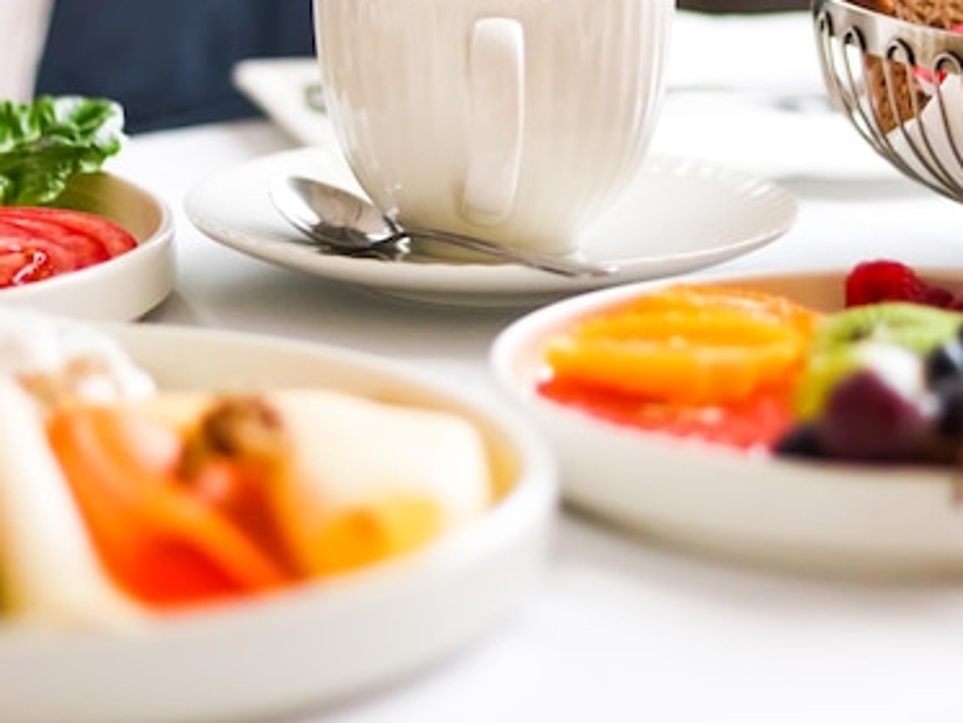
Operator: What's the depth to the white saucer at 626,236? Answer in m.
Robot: 1.014 metres
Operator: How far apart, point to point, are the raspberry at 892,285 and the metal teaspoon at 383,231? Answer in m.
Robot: 0.150 metres
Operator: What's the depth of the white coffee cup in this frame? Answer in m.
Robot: 0.958 metres
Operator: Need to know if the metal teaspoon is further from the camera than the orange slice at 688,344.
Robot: Yes
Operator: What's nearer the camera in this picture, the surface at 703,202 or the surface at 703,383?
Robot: The surface at 703,383
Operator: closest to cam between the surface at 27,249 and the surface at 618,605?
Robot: The surface at 618,605
